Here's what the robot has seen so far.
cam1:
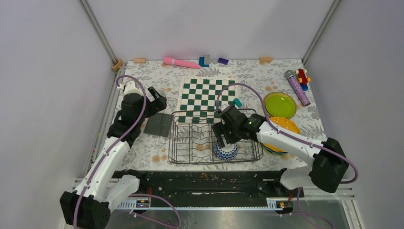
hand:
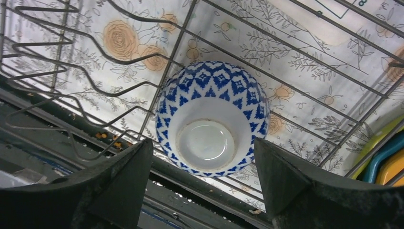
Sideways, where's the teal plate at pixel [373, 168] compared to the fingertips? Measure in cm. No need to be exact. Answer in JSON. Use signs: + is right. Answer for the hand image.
{"right_cm": 16}
